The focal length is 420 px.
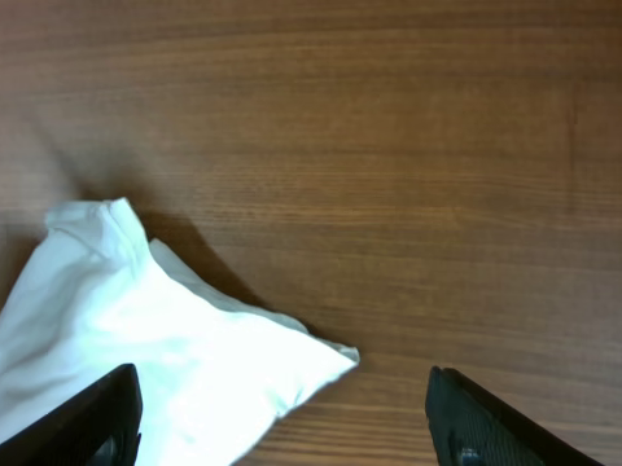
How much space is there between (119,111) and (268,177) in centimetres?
13.6

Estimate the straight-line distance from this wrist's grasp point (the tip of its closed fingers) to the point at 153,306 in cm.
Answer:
18.4

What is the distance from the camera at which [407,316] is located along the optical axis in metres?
0.275

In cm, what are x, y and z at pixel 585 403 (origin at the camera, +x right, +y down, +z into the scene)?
(16.3, 10.2, 25.6)

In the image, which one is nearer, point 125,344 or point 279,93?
point 125,344

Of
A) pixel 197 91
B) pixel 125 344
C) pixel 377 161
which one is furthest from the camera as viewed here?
pixel 197 91

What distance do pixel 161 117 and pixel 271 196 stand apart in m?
0.111

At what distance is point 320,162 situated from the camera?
0.302m

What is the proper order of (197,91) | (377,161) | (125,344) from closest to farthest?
1. (125,344)
2. (377,161)
3. (197,91)

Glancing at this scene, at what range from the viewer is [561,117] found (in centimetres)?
29.1

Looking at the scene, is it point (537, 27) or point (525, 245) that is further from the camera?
point (537, 27)

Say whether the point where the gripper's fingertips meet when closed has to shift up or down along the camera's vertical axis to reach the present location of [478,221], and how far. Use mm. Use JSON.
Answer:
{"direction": "up", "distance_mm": 42}

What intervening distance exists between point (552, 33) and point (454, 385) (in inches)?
12.35

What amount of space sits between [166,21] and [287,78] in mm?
118

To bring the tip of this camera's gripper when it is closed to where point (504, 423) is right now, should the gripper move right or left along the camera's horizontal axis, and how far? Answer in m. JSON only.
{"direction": "right", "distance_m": 0.035}

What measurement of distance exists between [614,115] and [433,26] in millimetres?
137

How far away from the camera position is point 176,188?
309 mm

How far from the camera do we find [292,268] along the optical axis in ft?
0.948

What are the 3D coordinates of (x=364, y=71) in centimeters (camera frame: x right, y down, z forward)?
(3.9, -11.9, 31.2)

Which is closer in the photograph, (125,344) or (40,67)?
(125,344)

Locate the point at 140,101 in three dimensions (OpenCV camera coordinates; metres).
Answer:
(-0.135, -0.104, 0.326)

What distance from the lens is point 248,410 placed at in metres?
0.249

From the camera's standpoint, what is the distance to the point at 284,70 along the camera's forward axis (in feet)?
1.046

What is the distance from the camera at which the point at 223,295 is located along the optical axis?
27.6 cm

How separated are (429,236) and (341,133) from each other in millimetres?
95

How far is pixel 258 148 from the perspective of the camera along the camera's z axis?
30.9 centimetres

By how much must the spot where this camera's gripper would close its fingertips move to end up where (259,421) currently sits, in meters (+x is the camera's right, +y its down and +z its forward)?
(-0.026, 0.078, 0.154)
